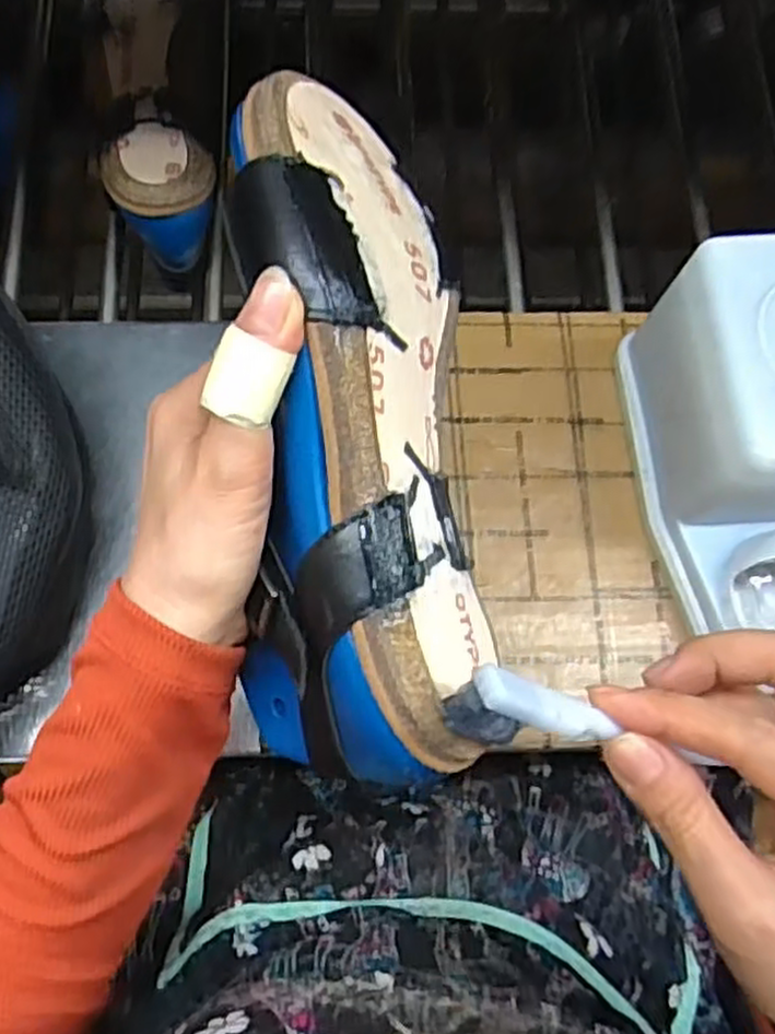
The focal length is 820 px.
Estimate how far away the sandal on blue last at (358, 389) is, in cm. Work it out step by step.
Edge pixels: (294, 72), (390, 787)
Actual size ≈ 23.3 cm
Size in the image = sqrt((390 - 294)^2 + (787 - 72)^2) = 721 px
Distance from the camera = focal length * actual size / size in the image = 820 * 23.3 / 721 = 26.5 cm
